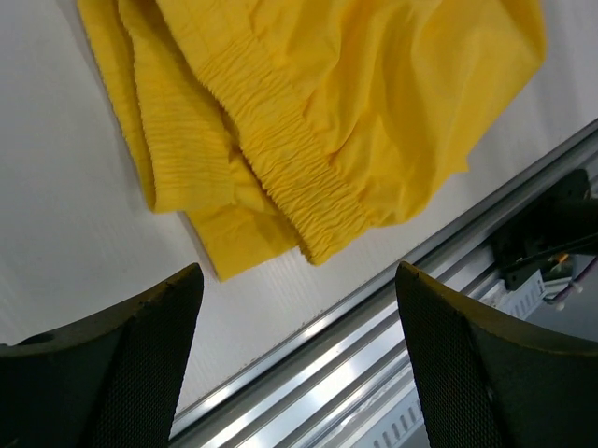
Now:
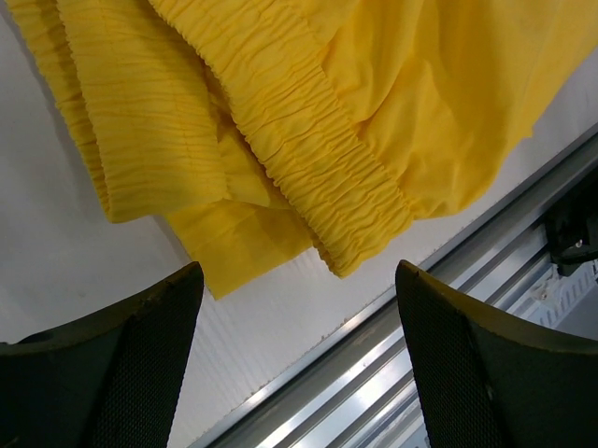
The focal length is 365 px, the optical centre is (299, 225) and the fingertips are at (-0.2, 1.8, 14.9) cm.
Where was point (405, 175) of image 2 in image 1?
[363, 191]
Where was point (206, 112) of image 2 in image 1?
[222, 142]
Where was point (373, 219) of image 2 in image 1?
[339, 221]
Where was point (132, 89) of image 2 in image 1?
[175, 125]
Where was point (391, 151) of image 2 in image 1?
[352, 174]
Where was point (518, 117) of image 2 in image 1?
[445, 151]
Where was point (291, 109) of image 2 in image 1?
[280, 142]
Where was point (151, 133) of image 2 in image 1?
[185, 154]
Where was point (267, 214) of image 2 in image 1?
[261, 219]
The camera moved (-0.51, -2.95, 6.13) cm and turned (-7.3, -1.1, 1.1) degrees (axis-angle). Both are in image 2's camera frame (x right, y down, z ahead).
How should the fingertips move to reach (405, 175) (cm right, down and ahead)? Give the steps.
Same point in image 1: (363, 191)
Lens distortion: small
Without the rotation = (363, 191) rotated by (7.3, 1.1, -1.1) degrees = (371, 142)
Parallax in x = 371 − 405 = -34 px
Pixels from centre = 371 − 299 = 72 px
Depth = (focal length × move right − pixels from centre × move ahead) ÷ parallax = (365 × (-0.51) − 72 × 6.13) ÷ (-34) = (-186.15 − 441.36) ÷ (-34) = -627.51 ÷ (-34) = 18.5 cm
Right of the camera = (x − centre x) × depth ÷ focal length = (405 − 299) × 18.5 ÷ 365 = 5.4 cm
Down from the camera = (y − centre y) × depth ÷ focal length = (175 − 225) × 18.5 ÷ 365 = -2.5 cm
Offset = (right, down, depth) − fingertips = (5.4, -2.5, 18.5) − (-0.2, 1.8, 14.9) = (5.6, -4.3, 3.6) cm
If I closed now, would that point be between the fingertips? no
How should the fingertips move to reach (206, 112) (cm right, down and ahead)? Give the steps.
Same point in image 1: (222, 142)
Lens distortion: small
Without the rotation = (222, 142) rotated by (7.3, 1.1, -1.1) degrees = (224, 93)
Parallax in y = 93 − 112 = -19 px
Pixels from centre = 93 − 225 = -132 px
Depth = (focal length × move down − pixels from centre × move ahead) ÷ parallax = (365 × (-2.95) − (-132) × 6.13) ÷ (-19) = (-1076.75 − (-809.16)) ÷ (-19) = -267.59 ÷ (-19) = 14.1 cm
Right of the camera = (x − centre x) × depth ÷ focal length = (206 − 299) × 14.1 ÷ 365 = -3.6 cm
Down from the camera = (y − centre y) × depth ÷ focal length = (112 − 225) × 14.1 ÷ 365 = -4.4 cm
Offset = (right, down, depth) − fingertips = (-3.6, -4.4, 14.1) − (-0.2, 1.8, 14.9) = (-3.4, -6.2, -0.8) cm
If I closed now, would that point be between the fingertips? no
